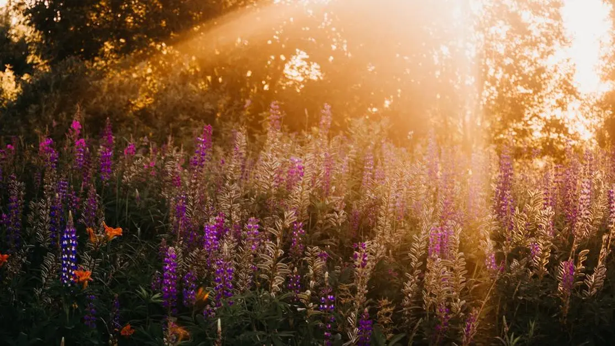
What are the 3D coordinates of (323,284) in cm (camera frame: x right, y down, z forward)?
(10, 73, 380)

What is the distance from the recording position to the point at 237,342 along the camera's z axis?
308 cm

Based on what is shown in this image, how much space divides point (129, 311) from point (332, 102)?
16.2 meters

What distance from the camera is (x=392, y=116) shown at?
771 inches

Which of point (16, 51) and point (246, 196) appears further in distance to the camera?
point (16, 51)

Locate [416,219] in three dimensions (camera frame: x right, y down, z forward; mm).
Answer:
(1018, 433, 5379)

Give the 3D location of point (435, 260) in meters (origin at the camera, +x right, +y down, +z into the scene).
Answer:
(0.78, 0.54, 3.52)

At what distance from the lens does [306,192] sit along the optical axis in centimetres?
395

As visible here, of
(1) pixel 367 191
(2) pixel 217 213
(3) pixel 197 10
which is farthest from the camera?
(3) pixel 197 10

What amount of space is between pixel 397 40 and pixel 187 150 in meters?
10.1

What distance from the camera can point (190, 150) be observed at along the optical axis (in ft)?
40.9

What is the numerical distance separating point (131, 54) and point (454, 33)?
11.0 m

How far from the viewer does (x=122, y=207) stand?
538 centimetres

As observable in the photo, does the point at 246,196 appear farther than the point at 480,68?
No

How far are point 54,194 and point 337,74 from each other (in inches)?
612

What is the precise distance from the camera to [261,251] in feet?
13.4

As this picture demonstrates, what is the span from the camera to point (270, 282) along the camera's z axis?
10.5 feet

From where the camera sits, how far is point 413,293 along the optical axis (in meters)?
3.57

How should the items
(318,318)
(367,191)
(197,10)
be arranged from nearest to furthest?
(318,318) < (367,191) < (197,10)

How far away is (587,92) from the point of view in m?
21.4

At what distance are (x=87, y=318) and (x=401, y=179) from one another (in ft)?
9.26

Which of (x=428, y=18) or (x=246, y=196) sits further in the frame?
(x=428, y=18)

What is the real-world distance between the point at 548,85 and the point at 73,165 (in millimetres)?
19292
